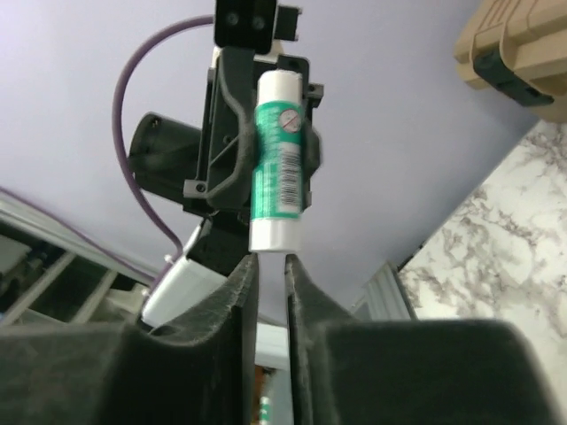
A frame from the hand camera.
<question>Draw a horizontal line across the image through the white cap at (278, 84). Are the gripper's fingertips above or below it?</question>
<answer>Below.</answer>
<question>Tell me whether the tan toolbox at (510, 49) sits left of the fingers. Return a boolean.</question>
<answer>False</answer>
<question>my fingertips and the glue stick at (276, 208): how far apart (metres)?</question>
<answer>About 0.028 metres.</answer>
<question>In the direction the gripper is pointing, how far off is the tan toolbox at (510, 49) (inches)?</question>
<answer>About 13.2 inches.</answer>
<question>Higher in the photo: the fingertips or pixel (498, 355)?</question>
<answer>The fingertips.</answer>
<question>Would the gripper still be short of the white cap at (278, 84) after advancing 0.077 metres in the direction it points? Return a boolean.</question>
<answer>False</answer>
